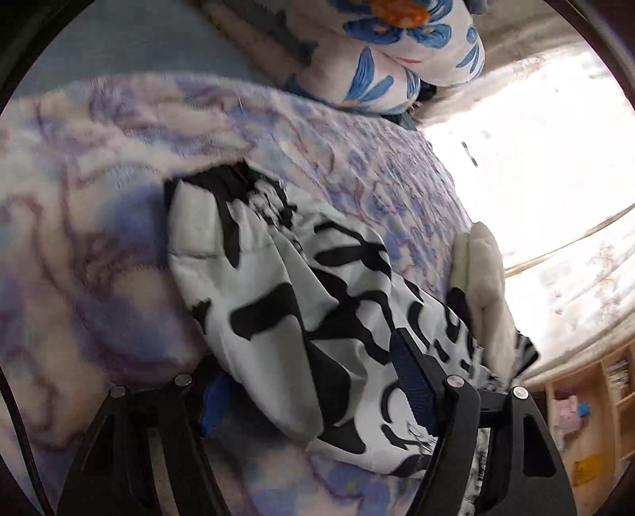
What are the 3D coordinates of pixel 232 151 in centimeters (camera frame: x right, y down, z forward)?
(-5.7, -8.1, 14.6)

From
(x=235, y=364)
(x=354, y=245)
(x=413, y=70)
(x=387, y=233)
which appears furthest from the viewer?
(x=413, y=70)

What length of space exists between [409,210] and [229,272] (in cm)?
36.1

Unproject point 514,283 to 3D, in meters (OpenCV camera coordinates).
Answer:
(1.196, 0.086, 1.119)

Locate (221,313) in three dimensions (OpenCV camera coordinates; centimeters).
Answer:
(-3.5, 1.6, 8.6)

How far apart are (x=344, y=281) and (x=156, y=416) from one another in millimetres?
111

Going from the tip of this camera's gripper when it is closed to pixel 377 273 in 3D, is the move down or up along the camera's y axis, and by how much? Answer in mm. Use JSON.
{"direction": "up", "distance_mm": 32}

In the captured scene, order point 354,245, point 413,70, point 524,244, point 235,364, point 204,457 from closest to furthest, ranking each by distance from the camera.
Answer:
point 204,457, point 235,364, point 354,245, point 413,70, point 524,244

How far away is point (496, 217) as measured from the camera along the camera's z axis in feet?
3.510

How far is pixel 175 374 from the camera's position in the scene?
8.0 cm

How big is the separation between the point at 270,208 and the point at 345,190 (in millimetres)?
141

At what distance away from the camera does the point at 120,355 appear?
0.220 feet

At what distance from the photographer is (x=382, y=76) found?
1.045 feet

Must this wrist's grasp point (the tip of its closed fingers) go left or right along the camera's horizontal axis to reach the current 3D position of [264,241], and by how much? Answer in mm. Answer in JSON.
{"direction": "left", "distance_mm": 23}

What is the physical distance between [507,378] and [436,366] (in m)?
0.506

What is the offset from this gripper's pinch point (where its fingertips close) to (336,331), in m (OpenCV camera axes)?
(0.010, -0.006, -0.017)

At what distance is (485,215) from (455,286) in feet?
3.383

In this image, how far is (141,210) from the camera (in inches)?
3.56

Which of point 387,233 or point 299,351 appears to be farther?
point 387,233

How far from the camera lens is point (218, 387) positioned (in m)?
0.077

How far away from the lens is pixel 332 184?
0.237 m

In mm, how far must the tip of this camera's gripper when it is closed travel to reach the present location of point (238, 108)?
185

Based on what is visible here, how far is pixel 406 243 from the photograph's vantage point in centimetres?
30.9

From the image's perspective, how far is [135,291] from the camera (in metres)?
0.079

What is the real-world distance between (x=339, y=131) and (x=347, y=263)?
24.5 centimetres

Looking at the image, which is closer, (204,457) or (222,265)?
(204,457)

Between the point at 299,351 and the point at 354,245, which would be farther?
the point at 354,245
